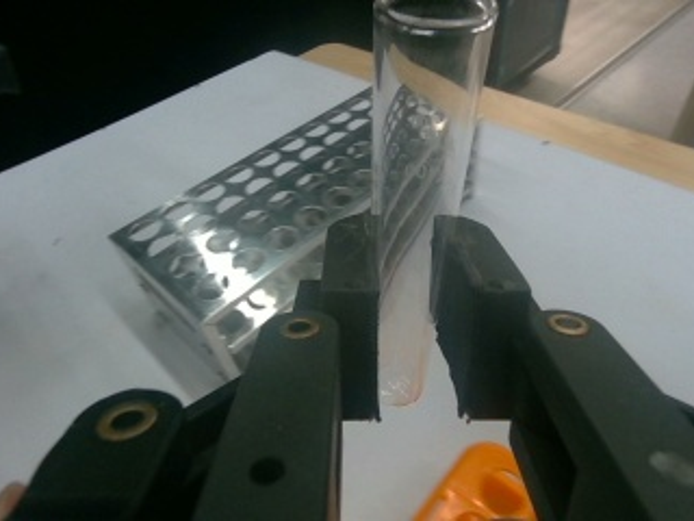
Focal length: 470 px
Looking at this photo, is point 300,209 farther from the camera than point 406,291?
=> Yes.
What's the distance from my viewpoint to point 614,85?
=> 73.1 inches.
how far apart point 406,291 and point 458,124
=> 1.3 inches.
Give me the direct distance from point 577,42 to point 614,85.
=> 17.0 inches.
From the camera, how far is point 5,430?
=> 11.2 inches.
